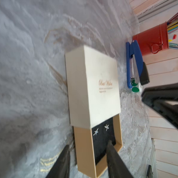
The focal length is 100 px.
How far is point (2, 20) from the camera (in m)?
0.088
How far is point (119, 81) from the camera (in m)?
0.282
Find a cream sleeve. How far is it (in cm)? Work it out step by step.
Pixel: (93, 86)
Edge pixels: (90, 47), (96, 125)
Size in pixels = sqrt((96 - 90)^2 + (125 - 47)^2) = 78 px
Real size: about 9.2 cm
Depth = focal length * real size / size in pixels = 100 * 9.2 / 78 = 11.8 cm
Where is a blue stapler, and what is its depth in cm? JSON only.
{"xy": [133, 64], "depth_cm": 33.3}
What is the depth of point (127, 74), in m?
0.332
